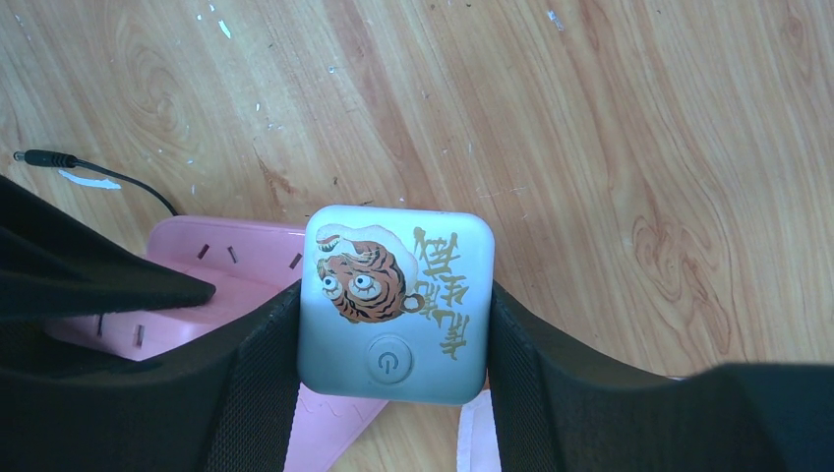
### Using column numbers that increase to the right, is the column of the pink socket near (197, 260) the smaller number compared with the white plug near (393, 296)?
Yes

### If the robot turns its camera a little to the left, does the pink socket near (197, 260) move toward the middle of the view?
Yes

